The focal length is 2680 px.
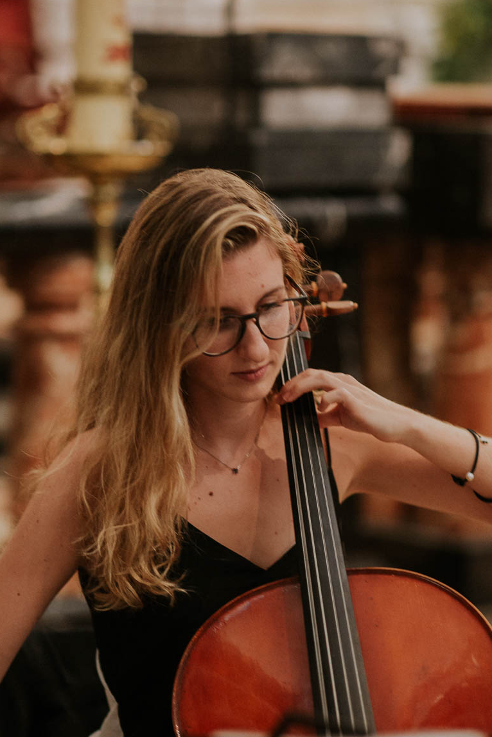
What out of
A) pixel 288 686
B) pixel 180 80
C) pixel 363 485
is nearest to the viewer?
pixel 288 686

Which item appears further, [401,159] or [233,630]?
[401,159]

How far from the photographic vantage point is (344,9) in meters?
20.6

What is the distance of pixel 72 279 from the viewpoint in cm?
557

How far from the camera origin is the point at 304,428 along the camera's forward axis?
10.5 ft

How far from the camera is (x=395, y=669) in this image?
291 cm

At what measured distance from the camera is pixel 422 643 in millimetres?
2944

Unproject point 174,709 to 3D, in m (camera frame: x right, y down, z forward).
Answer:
(-0.07, 0.35, 2.77)

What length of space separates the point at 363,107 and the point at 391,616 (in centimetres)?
353

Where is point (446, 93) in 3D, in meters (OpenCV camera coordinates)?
(0.57, -0.79, 7.67)

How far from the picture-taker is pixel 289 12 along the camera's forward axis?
20.4 metres

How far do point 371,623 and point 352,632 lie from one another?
0.28ft

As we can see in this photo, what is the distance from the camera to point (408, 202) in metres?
6.76

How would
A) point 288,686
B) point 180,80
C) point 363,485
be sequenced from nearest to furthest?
1. point 288,686
2. point 363,485
3. point 180,80

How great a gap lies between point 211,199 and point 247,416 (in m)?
0.47

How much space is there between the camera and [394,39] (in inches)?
249

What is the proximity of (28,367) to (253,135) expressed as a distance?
2.95 ft

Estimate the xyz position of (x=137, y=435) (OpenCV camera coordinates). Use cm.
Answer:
(-13, 8, 313)

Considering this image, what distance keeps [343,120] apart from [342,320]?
538mm

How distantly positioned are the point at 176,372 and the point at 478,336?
3831 millimetres

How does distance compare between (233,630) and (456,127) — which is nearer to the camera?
(233,630)

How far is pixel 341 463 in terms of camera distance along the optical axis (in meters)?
3.46

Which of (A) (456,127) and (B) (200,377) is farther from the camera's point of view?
(A) (456,127)
